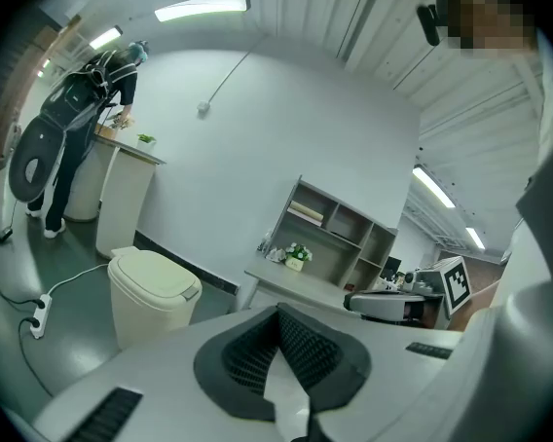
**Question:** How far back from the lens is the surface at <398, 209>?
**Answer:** 44.8 inches

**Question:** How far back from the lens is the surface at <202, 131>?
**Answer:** 43.1 inches

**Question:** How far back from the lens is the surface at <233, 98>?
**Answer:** 42.9 inches

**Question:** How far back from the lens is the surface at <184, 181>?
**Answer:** 43.5 inches

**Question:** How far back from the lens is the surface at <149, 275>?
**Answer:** 13.4 inches

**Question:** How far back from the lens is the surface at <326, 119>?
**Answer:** 43.5 inches

